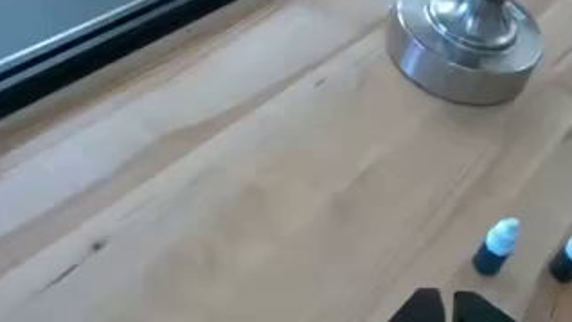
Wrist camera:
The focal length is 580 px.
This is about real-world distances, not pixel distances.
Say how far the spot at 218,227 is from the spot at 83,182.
about 87mm

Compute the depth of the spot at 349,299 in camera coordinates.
about 343mm

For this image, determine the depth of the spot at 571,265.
about 342mm

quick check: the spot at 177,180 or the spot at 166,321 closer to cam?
the spot at 166,321

